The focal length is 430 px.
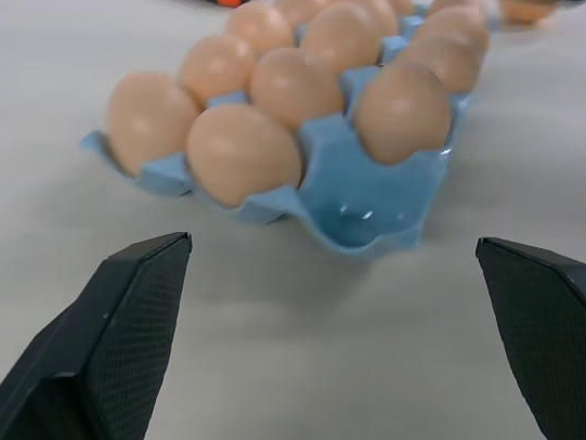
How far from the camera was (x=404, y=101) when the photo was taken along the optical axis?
183 millimetres

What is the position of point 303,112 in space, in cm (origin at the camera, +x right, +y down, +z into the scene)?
(0.5, -4.7, 18.5)

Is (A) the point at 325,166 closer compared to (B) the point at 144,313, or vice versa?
(B) the point at 144,313

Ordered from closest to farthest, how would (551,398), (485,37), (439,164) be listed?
1. (551,398)
2. (439,164)
3. (485,37)

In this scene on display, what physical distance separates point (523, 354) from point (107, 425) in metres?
0.074

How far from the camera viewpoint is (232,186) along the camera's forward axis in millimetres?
172

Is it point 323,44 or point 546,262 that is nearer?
point 546,262

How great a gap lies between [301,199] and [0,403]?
0.399 ft

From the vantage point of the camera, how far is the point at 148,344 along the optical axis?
0.075m

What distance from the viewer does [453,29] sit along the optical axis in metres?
0.235

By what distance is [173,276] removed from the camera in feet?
0.299

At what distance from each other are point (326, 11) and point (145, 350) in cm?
19.6

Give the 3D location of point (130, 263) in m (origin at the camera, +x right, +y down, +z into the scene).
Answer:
(-0.028, 0.008, 0.075)

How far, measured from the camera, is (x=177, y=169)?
0.183 m

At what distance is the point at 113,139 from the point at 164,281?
14.4cm

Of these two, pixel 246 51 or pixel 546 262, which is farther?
pixel 246 51

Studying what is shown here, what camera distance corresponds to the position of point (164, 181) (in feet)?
0.621

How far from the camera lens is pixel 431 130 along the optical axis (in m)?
0.186

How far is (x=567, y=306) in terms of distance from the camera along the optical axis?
68mm

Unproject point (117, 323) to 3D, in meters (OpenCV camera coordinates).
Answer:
(-0.026, 0.015, 0.064)

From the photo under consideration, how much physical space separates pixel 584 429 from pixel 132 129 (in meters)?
0.192

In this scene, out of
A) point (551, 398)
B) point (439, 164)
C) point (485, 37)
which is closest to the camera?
point (551, 398)

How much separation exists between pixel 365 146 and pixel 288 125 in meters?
0.036
